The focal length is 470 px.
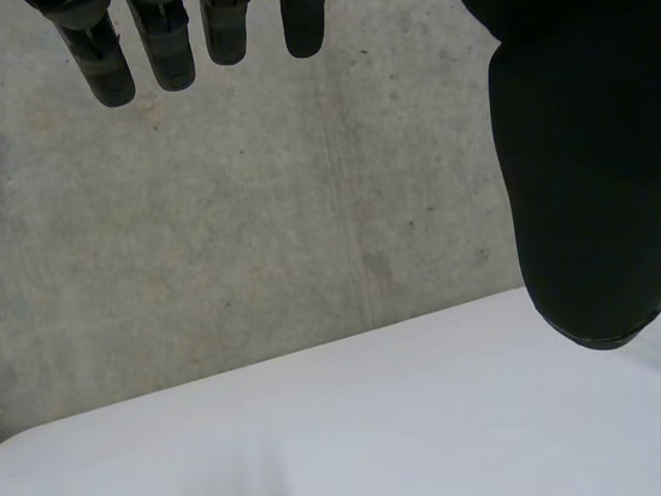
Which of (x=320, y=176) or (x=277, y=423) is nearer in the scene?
(x=277, y=423)

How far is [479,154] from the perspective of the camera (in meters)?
0.77

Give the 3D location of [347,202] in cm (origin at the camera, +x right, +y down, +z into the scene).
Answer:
(2.6, -7.0, 72.7)

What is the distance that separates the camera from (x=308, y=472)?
44.7 cm

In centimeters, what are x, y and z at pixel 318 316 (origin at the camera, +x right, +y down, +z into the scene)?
(-1.9, 10.6, 74.0)

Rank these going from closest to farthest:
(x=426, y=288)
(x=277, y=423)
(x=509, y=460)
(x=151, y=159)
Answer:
(x=509, y=460), (x=277, y=423), (x=151, y=159), (x=426, y=288)

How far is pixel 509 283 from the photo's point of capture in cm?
80.8

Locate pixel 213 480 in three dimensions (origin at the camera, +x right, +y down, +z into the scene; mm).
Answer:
(-114, 227, 461)

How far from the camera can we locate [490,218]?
30.88 inches

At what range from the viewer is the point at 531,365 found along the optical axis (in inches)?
21.85

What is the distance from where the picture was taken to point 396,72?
28.22 inches

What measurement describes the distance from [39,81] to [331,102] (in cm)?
39.9

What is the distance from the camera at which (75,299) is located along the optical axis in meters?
0.66

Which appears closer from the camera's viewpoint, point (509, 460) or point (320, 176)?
point (509, 460)

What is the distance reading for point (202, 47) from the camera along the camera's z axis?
0.65 m

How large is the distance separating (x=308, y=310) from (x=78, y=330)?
333mm

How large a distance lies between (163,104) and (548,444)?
61.0 cm

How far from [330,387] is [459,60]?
0.53 m

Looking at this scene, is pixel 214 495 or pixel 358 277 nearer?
pixel 214 495

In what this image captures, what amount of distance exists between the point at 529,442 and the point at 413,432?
107 millimetres

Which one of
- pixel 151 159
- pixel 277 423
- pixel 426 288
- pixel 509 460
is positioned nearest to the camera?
pixel 509 460

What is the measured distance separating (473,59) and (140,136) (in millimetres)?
520

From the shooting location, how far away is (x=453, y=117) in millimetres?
747
